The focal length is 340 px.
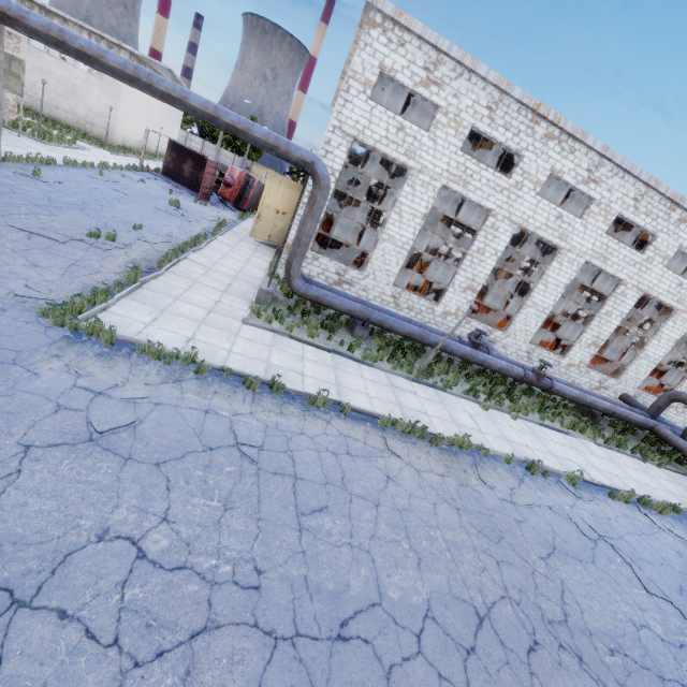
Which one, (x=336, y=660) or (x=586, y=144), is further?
(x=586, y=144)

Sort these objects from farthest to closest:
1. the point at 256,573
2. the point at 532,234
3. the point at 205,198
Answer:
1. the point at 205,198
2. the point at 532,234
3. the point at 256,573

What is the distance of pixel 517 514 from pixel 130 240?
15064mm

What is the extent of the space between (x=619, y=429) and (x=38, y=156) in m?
34.2

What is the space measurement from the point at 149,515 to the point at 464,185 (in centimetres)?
1696

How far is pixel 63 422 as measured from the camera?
5105 mm

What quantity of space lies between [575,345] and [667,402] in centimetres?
504

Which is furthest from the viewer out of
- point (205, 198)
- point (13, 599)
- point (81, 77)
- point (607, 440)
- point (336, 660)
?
point (81, 77)

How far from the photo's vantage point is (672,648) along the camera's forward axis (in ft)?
20.3

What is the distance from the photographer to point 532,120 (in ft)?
49.4

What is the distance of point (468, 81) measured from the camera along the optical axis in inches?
559

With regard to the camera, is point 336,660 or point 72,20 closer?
point 336,660

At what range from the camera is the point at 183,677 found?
3.27 meters

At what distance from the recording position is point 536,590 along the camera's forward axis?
6055 mm

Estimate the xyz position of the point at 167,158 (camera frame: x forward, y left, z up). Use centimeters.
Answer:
(2897, 1480, 1562)

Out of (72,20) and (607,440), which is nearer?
(607,440)

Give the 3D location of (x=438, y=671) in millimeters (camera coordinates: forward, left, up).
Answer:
(4250, -1175, -4057)

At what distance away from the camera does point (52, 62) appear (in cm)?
2856

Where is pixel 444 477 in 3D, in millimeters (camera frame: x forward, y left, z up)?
(7930, -2342, -3085)

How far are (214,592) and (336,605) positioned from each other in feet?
5.12

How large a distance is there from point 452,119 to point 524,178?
4.42 metres

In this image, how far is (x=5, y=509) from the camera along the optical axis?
3.86 m

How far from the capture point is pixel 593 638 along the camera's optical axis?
5.67m
